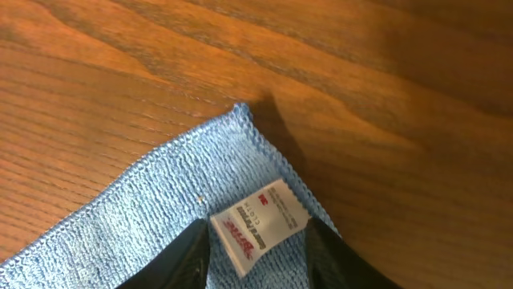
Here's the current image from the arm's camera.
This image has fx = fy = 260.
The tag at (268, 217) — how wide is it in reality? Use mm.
18 millimeters.
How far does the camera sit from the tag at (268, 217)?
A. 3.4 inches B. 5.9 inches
A
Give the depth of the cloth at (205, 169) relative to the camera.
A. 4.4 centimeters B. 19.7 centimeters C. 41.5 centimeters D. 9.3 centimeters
D
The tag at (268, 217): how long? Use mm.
28 millimeters.
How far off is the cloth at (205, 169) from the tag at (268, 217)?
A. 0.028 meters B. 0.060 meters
A
